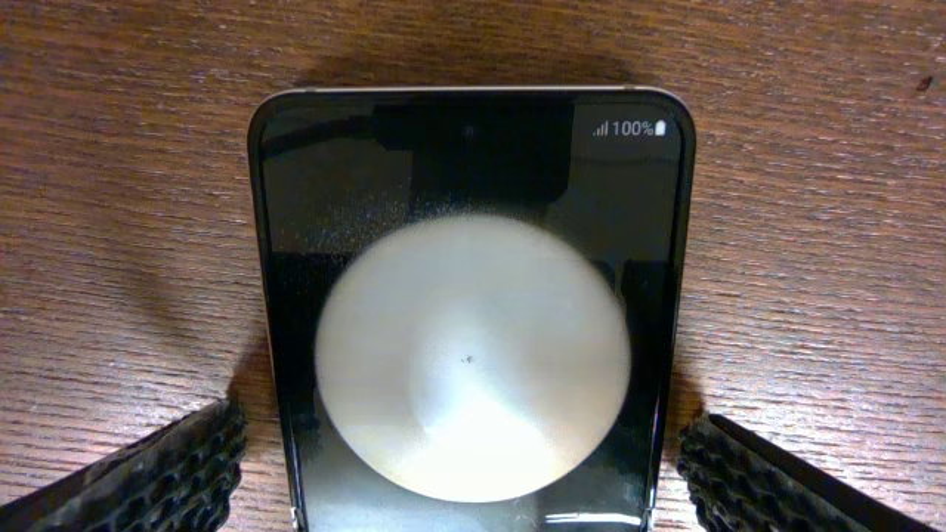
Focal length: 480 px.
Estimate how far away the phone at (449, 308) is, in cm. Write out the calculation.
Physical span ≈ 7.1 cm
Endpoints: (266, 308), (676, 308)
Span in the image = 676 - 266 = 410 px
Depth = focal length · physical span / span in the image = 480 · 7.1 / 410 = 8.3 cm
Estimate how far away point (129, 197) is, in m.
0.086
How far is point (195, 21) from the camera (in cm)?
7.9
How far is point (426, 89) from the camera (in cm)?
7.4
